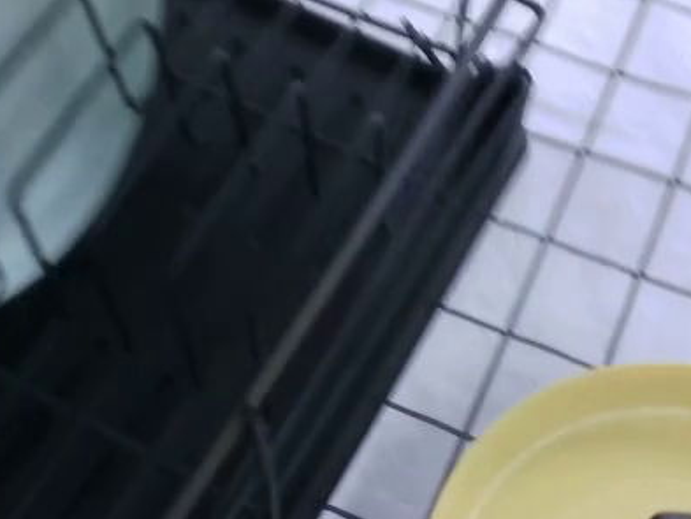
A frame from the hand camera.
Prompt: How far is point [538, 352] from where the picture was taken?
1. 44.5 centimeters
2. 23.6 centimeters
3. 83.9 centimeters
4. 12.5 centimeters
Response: 1

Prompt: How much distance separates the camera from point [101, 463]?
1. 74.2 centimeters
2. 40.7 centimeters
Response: 2

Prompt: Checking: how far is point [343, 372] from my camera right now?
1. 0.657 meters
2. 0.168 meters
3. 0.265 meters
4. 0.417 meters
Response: 4

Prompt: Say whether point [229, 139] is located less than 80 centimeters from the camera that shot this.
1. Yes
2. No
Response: 1

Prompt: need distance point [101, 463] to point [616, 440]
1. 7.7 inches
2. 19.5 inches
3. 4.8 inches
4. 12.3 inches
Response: 1

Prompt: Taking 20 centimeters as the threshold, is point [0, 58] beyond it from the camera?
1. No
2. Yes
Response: 2

